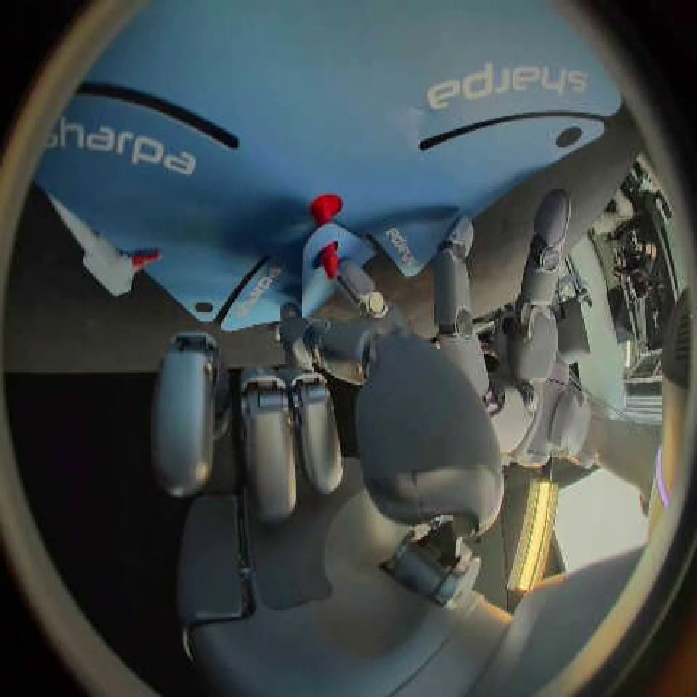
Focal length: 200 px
[INFO] the point at <234, 259> distance to camera: 0.09m
[INFO] nearest pick (the point at <296, 286>, the point at <188, 240>): the point at <188, 240>
[INFO] depth at the point at <199, 219>: 0.06m
[INFO] the point at <270, 349> minus the point at <273, 296> depth: 0.11m
[INFO] camera range to the point at <225, 328>: 0.16m
